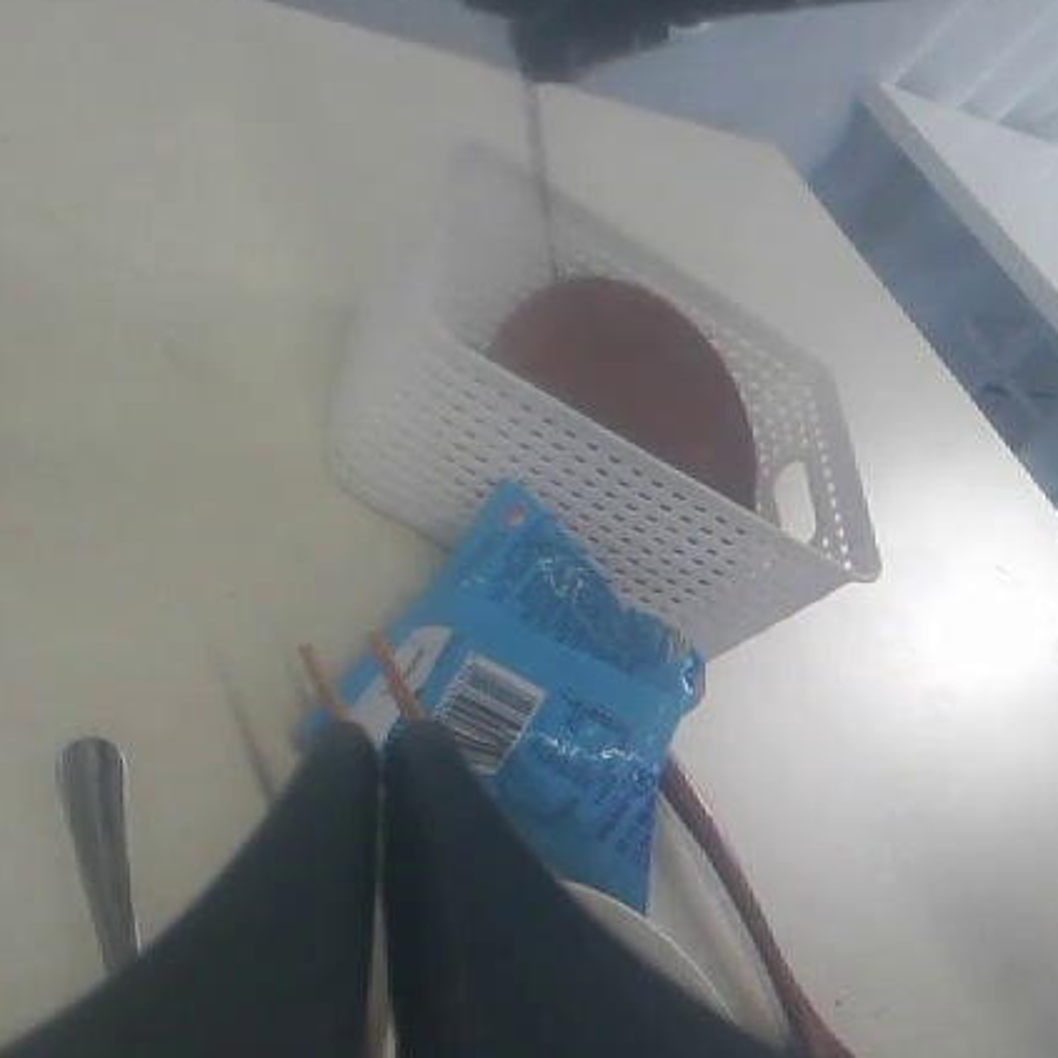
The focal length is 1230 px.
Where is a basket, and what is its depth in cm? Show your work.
Position in the image: (431, 423)
Edge pixels: (375, 292), (842, 582)
Apparent span = sqrt((842 - 375)^2 + (582 - 292)^2) = 550 px
True span ≈ 21.2 cm
Depth = focal length * true span / apparent span = 1230 * 21.2 / 550 = 47.4 cm
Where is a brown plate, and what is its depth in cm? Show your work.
Position in the image: (591, 338)
Edge pixels: (527, 300), (749, 430)
Apparent span = sqrt((749 - 527)^2 + (430 - 300)^2) = 257 px
True span ≈ 11.7 cm
Depth = focal length * true span / apparent span = 1230 * 11.7 / 257 = 56.0 cm
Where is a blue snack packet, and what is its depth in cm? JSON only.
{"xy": [564, 689], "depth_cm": 38.7}
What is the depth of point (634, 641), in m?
0.402
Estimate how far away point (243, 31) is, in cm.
68.4
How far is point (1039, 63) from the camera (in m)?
1.538
